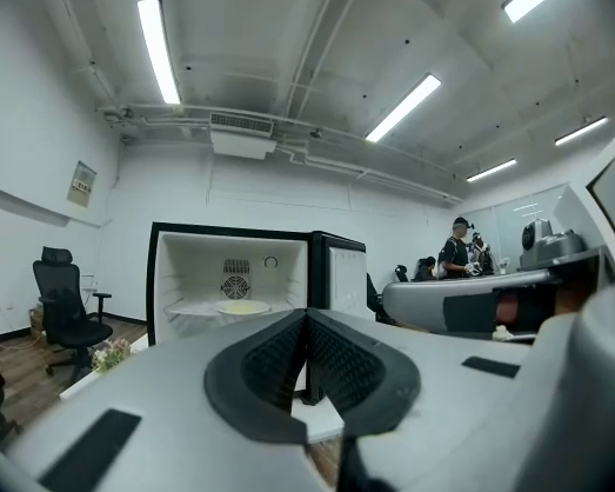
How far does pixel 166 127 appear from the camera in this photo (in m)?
2.022

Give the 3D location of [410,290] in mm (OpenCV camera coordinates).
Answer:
(65, 29, 103)

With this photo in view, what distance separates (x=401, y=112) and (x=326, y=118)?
141.1 cm

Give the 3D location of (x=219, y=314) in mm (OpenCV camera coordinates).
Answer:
(-213, 173, 398)

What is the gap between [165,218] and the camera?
224.5 cm

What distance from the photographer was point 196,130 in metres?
2.283

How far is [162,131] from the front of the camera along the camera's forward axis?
2060 mm

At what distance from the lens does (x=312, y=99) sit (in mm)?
2171

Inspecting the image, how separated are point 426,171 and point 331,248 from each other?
4.909 m

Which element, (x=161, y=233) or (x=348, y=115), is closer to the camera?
(x=161, y=233)

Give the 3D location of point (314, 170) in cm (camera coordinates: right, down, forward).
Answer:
(13.9, -141.5, 311.1)

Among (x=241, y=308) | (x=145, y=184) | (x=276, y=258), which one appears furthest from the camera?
(x=145, y=184)

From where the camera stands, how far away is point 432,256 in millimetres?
3989

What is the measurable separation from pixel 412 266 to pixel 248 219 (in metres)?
3.576

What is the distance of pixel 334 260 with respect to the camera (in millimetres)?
468

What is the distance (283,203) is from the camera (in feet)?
9.491

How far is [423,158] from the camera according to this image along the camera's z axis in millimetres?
3699

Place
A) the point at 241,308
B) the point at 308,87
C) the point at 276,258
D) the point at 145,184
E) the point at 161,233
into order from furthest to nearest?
the point at 145,184 → the point at 308,87 → the point at 276,258 → the point at 241,308 → the point at 161,233

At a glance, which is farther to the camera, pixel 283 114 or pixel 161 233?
pixel 283 114

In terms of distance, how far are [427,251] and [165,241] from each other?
4862 millimetres

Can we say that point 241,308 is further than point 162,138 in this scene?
No

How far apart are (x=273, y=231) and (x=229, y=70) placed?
8.287 ft

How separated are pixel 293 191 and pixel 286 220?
0.546m
